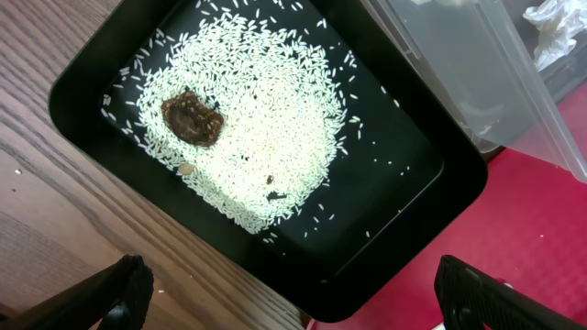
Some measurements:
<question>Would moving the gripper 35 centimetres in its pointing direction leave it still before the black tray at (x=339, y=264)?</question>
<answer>no</answer>
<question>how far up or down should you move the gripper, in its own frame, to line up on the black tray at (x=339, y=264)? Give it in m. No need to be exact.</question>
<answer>0.14 down</answer>
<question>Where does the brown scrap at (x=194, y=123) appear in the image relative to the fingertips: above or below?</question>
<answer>above</answer>
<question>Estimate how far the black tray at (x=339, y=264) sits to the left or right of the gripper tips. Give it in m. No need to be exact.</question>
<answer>0.04 right</answer>
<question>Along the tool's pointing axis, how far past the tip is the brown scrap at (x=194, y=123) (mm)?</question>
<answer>127</answer>
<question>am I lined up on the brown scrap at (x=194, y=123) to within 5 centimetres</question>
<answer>no</answer>
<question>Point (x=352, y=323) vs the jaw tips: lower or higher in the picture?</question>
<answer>lower</answer>
